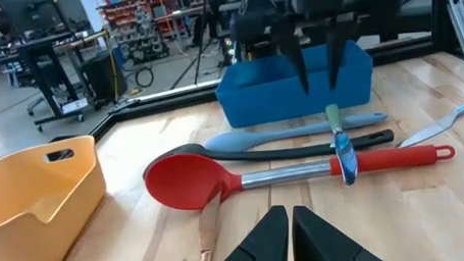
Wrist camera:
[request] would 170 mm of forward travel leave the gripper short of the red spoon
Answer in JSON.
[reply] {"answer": true}
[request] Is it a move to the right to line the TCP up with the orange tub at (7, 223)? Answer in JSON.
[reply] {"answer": false}
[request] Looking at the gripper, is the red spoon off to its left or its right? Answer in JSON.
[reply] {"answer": "left"}
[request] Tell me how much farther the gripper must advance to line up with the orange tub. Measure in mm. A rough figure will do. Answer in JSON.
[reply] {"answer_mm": 157}
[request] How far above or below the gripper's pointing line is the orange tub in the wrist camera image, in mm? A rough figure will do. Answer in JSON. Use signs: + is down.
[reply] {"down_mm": 96}
